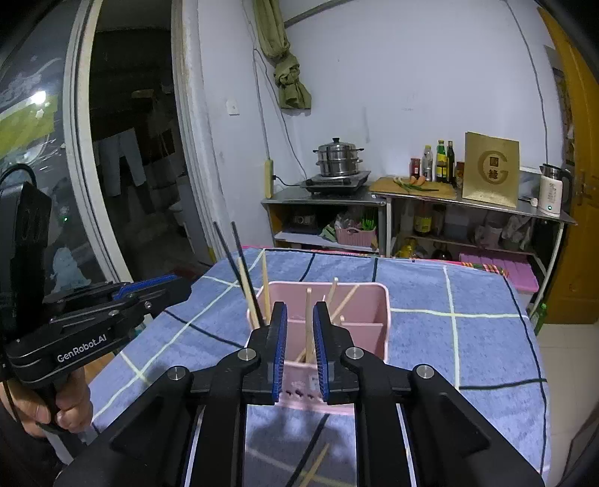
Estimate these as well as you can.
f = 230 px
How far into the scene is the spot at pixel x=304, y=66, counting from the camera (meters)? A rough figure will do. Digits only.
1.27
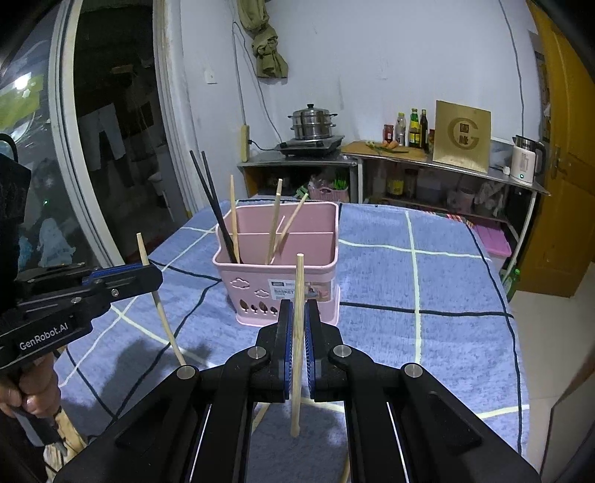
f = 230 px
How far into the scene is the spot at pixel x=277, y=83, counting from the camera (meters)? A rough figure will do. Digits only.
1.38
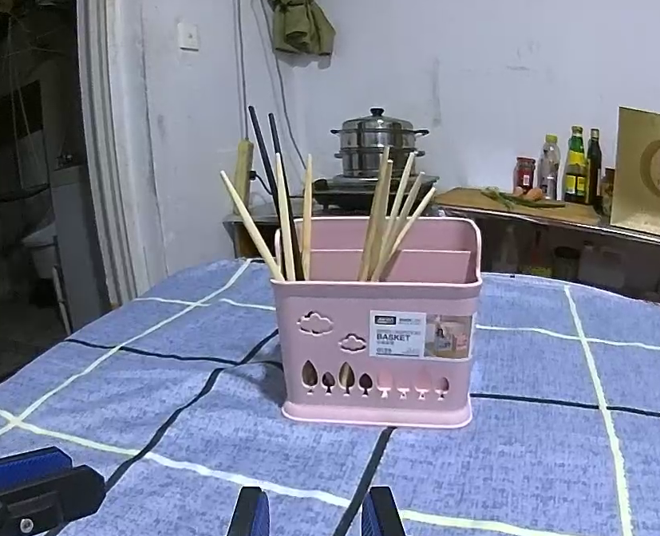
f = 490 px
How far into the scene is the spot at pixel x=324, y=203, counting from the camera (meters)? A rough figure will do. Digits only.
1.46
